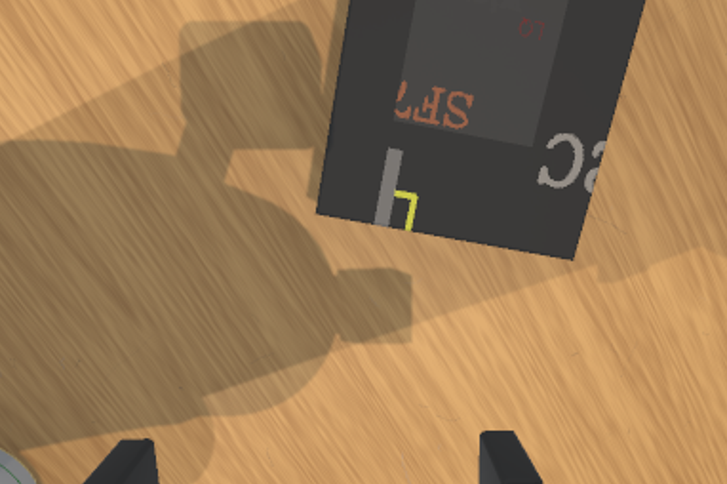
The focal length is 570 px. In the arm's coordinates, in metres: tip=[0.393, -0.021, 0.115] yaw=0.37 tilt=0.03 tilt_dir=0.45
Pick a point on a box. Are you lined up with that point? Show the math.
Box: pixel (476, 103)
Where the gripper would land: (330, 330)
Offset right in the picture ≈ 0.044 m
Offset up in the picture ≈ 0.074 m
Picture right, in the arm's axes = (cos(yaw), sin(yaw)) = (cos(0.37), sin(0.37)) = (0.932, 0.362)
Picture up, in the arm's axes = (-sin(yaw), cos(yaw)) = (-0.362, 0.932)
Move = offset right × picture right + offset up × picture up = 0.044 × (0.932, 0.362) + 0.074 × (-0.362, 0.932) = (0.014, 0.085) m
Goal = tip + move = (0.393, -0.021) + (0.014, 0.085) = (0.407, 0.064) m
Distance to move = √(0.014² + 0.085²) = 0.086 m
Lined up (within 0.02 m)? 0.086 ≥ 0.02, so no
